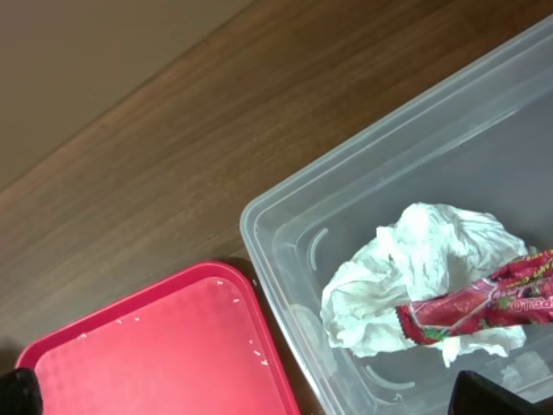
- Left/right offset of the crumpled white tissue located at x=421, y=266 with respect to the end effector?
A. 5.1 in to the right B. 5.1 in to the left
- A
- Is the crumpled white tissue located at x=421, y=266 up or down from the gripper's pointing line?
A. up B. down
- B
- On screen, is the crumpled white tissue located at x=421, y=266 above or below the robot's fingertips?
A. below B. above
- B
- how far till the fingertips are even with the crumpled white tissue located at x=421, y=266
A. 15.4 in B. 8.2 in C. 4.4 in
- B
